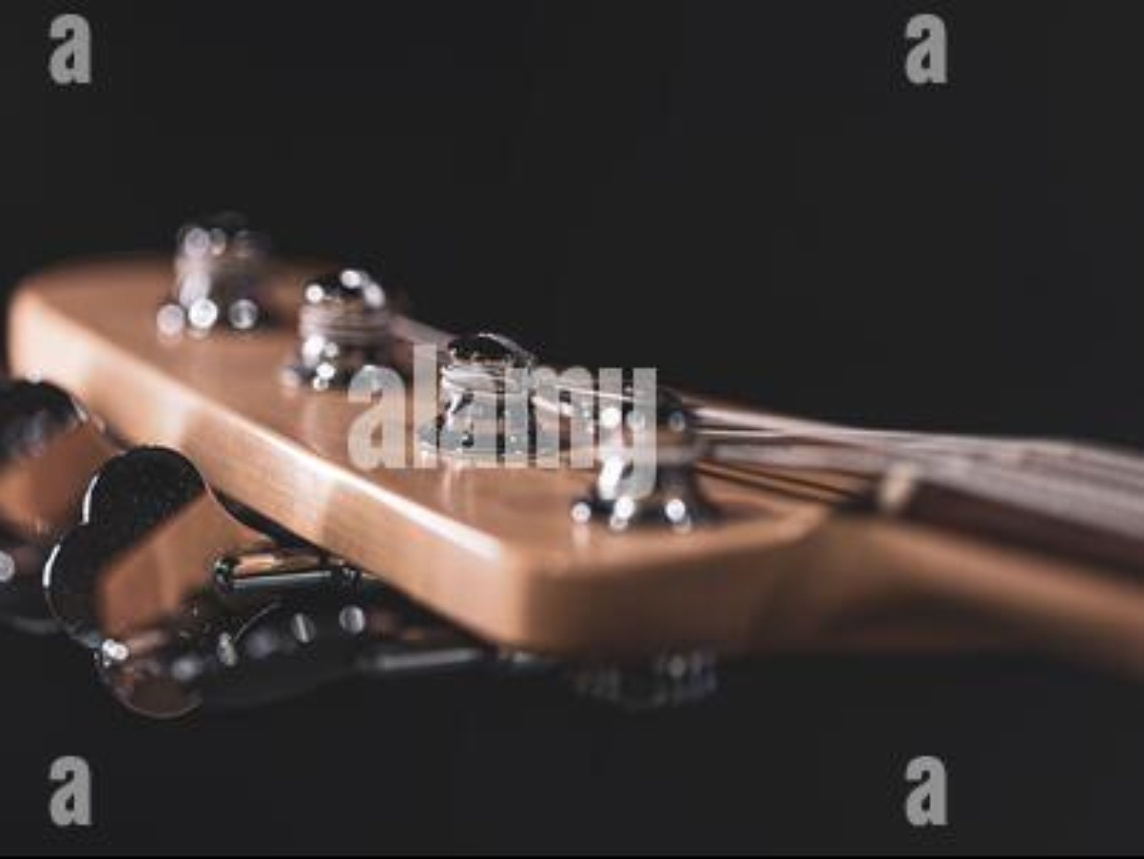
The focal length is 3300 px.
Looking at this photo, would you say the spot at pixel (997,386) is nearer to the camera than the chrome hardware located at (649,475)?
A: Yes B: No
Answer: B
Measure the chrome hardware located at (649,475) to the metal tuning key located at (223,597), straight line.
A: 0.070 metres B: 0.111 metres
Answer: A
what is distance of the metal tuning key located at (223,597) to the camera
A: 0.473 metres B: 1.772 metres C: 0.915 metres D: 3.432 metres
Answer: A
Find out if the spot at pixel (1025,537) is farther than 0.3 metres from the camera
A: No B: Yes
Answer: B
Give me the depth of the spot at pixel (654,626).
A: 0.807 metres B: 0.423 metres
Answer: B
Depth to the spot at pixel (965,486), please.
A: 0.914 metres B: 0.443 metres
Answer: B
